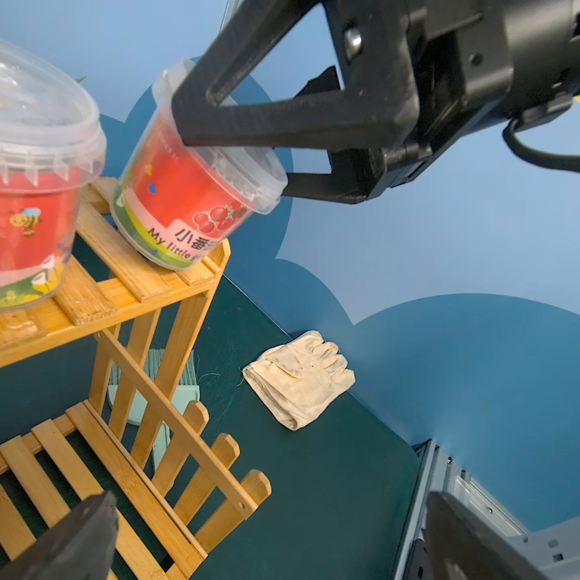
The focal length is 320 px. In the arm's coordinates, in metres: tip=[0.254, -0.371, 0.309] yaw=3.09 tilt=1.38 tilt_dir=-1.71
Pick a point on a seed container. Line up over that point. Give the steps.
Seed container: at (183, 200)
Where the gripper would land: below the picture
Error right in the picture ≈ -0.054 m
Error up in the picture ≈ 0.094 m
Picture right, in the arm's axes = (cos(yaw), sin(yaw)) = (cos(3.09), sin(3.09)) = (-0.999, 0.052)
Picture up, in the arm's axes = (-sin(yaw), cos(yaw)) = (-0.052, -0.999)
Move = error right × picture right + error up × picture up = -0.054 × (-0.999, 0.052) + 0.094 × (-0.052, -0.999) = (0.049, -0.097) m
Goal = tip + move = (0.254, -0.371) + (0.049, -0.097) = (0.303, -0.468) m
Length of the move = √(0.049² + (-0.097)²) = 0.109 m
Lined up before moving (within 0.02 m)? 0.109 ≥ 0.02, so no
